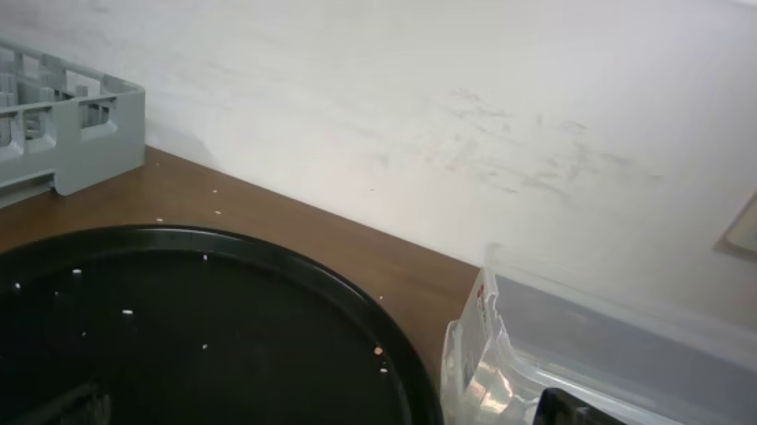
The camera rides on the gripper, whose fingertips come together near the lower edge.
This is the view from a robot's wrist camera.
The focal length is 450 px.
how far is the round black tray at 148,358 away from the gripper tips
Round it. Write numbers in words.

twenty-six centimetres

